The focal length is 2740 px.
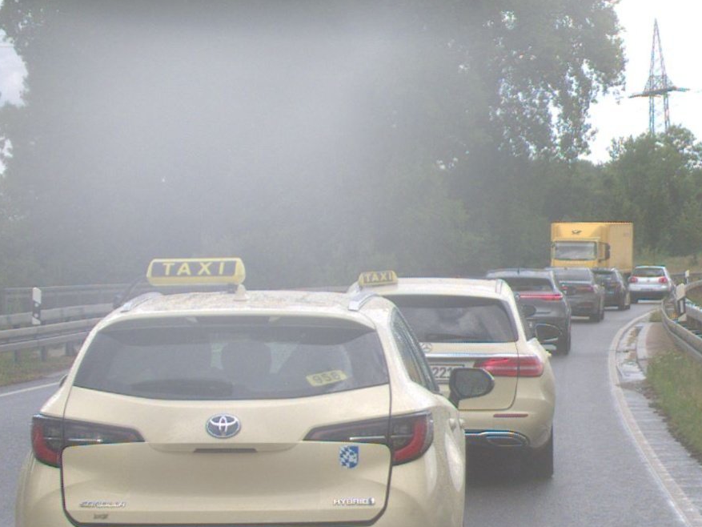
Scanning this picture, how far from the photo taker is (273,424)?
10.2 metres

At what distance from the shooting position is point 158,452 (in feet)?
33.4

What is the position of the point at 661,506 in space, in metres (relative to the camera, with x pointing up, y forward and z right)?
(-1.59, 18.01, 2.05)

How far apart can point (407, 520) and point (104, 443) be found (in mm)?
1169

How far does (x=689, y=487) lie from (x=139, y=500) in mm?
9973

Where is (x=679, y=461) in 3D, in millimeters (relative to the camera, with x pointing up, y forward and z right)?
(-1614, 22347, 2693)

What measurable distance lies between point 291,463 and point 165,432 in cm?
49

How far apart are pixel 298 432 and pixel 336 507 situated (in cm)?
31

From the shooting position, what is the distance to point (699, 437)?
25.4m

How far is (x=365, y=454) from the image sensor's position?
396 inches

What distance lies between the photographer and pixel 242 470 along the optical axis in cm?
1019

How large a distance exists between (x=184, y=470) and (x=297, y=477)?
42 cm

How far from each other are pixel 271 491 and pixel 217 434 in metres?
0.30

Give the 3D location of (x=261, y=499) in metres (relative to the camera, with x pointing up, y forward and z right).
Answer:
(-0.87, 10.19, -0.33)

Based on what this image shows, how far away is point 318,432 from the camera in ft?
33.4

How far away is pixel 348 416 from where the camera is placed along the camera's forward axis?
1024 centimetres

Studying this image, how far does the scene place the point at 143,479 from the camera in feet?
33.5

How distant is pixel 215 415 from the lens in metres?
10.2
